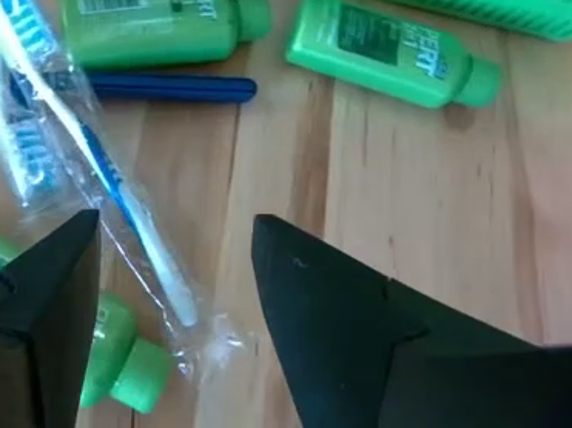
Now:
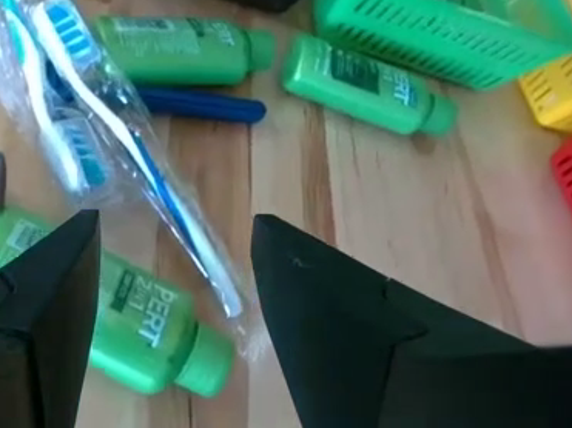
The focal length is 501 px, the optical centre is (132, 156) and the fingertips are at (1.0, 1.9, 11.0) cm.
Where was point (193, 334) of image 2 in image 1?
[126, 351]
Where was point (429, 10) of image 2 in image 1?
out of view
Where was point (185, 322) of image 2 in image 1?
[118, 340]
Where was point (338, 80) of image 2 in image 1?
[346, 51]
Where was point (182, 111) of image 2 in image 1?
[157, 97]
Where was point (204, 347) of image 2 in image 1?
[135, 364]
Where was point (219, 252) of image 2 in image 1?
[174, 257]
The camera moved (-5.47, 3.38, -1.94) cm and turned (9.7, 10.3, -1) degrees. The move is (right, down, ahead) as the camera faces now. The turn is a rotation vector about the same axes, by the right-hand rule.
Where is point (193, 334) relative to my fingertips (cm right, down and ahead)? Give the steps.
Same point in image 1: (126, 351)
Lens distortion: small
Corrected for the turn = (126, 351) rotated by (-9.7, -10.3, 1) degrees = (25, 461)
Shift in x = 25 − 193 = -168 px
Pixels from centre = 25 − 132 = -107 px
Depth = (focal length × move right − pixels from centre × move ahead) ÷ shift = (501 × (-5.47) − (-107) × (-1.94)) ÷ (-168) = (-2740.47 − 207.58) ÷ (-168) = -2948.05 ÷ (-168) = 17.5 cm
Right of the camera = (x − centre x) × depth ÷ focal length = (193 − 132) × 17.5 ÷ 501 = 2.1 cm
Down from the camera = (y − centre y) × depth ÷ focal length = (334 − 156) × 17.5 ÷ 501 = 6.2 cm
Offset = (right, down, depth) − fingertips = (2.1, 6.2, 17.5) − (1.0, 1.9, 11.0) = (1.1, 4.3, 6.5) cm
If I closed now, would that point be between the fingertips? no
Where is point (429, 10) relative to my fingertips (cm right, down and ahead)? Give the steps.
Same point in image 1: out of view, so can't triangulate
Depth by eye ≈ 27.7 cm
Right of the camera ≈ 16.6 cm
Down from the camera ≈ -8.2 cm
Offset = (right, down, depth) − fingertips = (16.6, -8.2, 27.7) − (1.0, 1.9, 11.0) = (15.6, -10.1, 16.7) cm
If I closed now, would that point be between the fingertips? no
